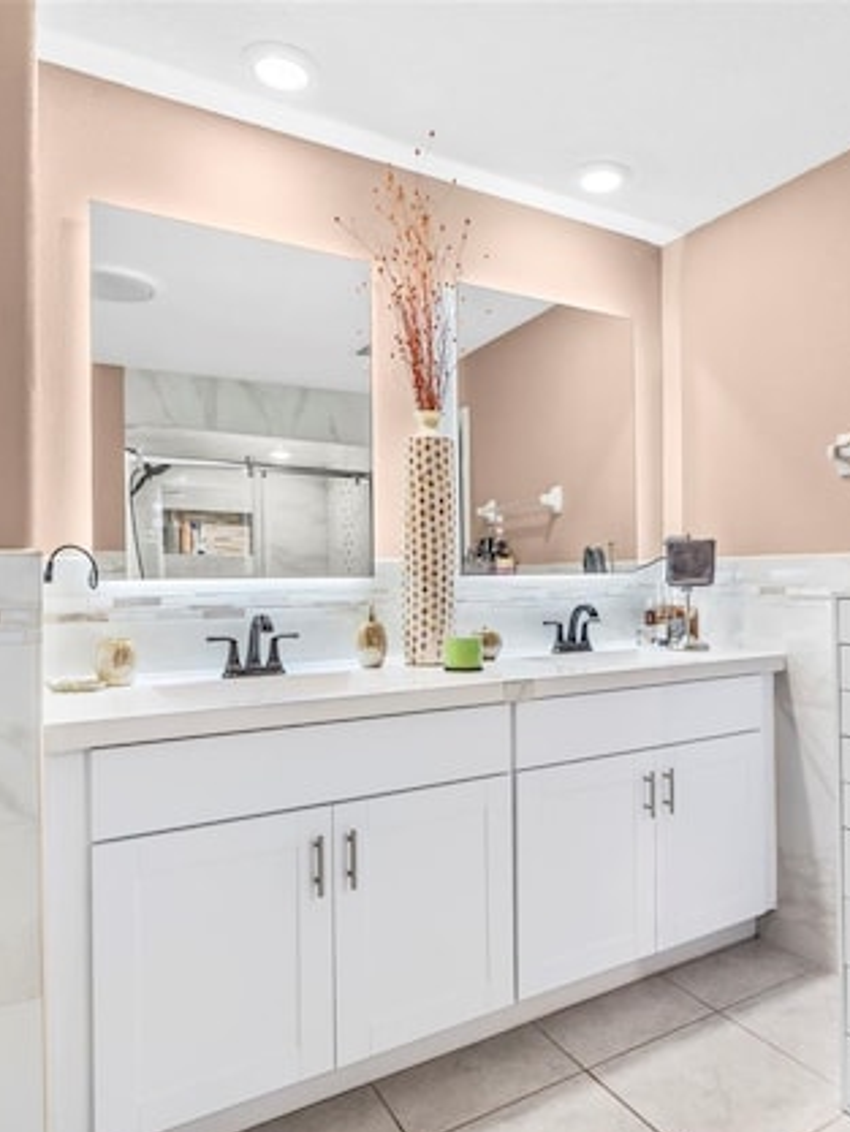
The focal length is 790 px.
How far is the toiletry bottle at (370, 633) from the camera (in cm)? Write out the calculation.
Endpoints: (372, 606), (372, 668)
True size ≈ 17.1 cm
Size in pixels = 668 − 606 = 62 px
Distance = focal length × true size ÷ size in pixels = 790 × 17.1 ÷ 62 = 217.9 cm
